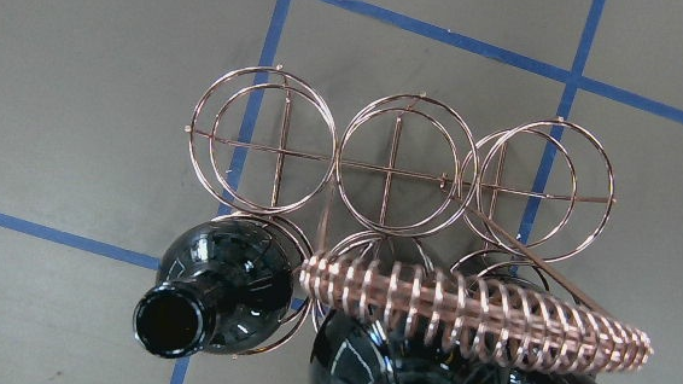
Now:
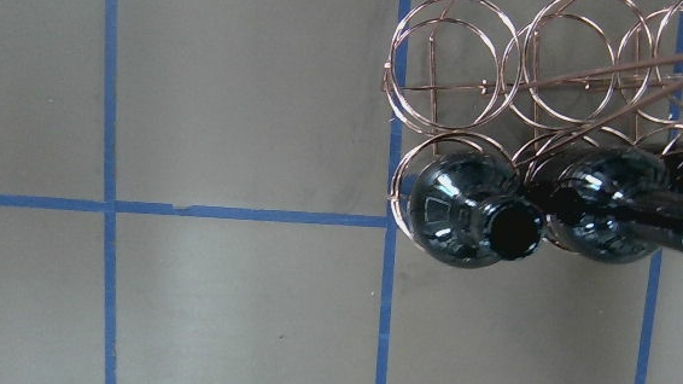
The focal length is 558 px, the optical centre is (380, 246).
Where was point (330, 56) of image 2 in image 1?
[176, 89]
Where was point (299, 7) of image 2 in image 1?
[154, 30]
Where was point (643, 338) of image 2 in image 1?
out of view
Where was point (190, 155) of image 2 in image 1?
[0, 155]
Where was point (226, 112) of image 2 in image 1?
[50, 120]
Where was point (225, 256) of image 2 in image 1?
[15, 272]
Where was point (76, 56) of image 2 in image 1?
out of view
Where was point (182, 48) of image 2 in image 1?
[17, 41]
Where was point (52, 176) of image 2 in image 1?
out of view
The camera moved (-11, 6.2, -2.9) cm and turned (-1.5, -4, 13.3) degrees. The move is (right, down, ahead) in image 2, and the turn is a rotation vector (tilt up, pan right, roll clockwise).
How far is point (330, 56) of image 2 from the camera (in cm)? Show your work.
Same point in image 1: (176, 89)
Lens distortion: small
Without the rotation = (176, 89) rotated by (1.5, 4, -13.3) degrees = (186, 123)
Disparity in x = 186 - 330 = -144 px
Pixels from centre = 186 - 380 = -194 px
Depth = (focal length * move right - pixels from centre * move ahead) / disparity = (558 * (-11) - (-194) * (-2.9)) / (-144) = (-6138 - 562.6) / (-144) = -6700.6 / (-144) = 46.5 cm
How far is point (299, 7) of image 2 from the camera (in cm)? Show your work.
Same point in image 1: (154, 30)
Lens distortion: small
Without the rotation = (154, 30) rotated by (1.5, 4, -13.3) degrees = (152, 72)
Disparity in x = 152 - 299 = -147 px
Pixels from centre = 152 - 380 = -228 px
Depth = (focal length * move right - pixels from centre * move ahead) / disparity = (558 * (-11) - (-228) * (-2.9)) / (-147) = (-6138 - 661.2) / (-147) = -6799.2 / (-147) = 46.3 cm
